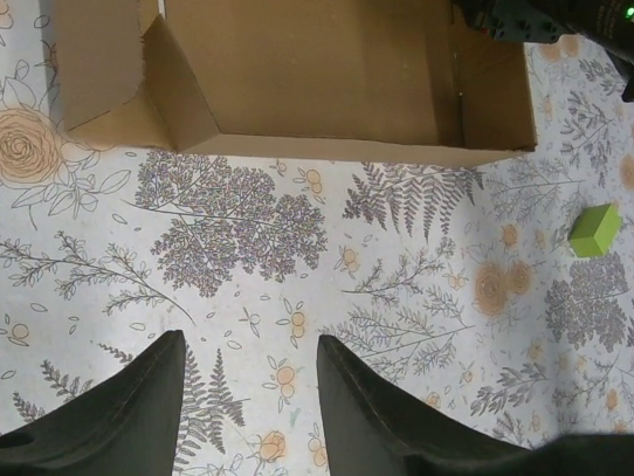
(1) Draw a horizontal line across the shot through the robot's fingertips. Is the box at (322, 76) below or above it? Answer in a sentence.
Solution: The box at (322, 76) appears above the robot's fingertips in the shot.
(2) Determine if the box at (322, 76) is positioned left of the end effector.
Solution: nope
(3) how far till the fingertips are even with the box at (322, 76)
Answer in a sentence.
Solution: Measured along the approach axis, the fingertips are short of the box at (322, 76) by 25.0 centimeters.
